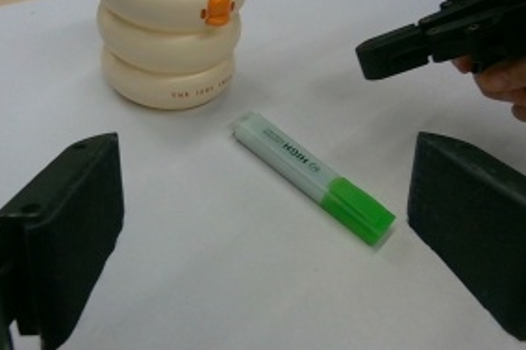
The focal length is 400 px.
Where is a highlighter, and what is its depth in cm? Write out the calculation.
Location: (315, 175)
Edge pixels: (240, 117), (388, 235)
Size in the image = √((388 − 240)² + (235 − 117)²) = 189 px
Real size ≈ 12.1 cm
Depth = focal length × real size / size in the image = 400 × 12.1 / 189 = 25.6 cm
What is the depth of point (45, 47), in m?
0.335
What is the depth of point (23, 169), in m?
0.243
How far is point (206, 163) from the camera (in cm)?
26.7
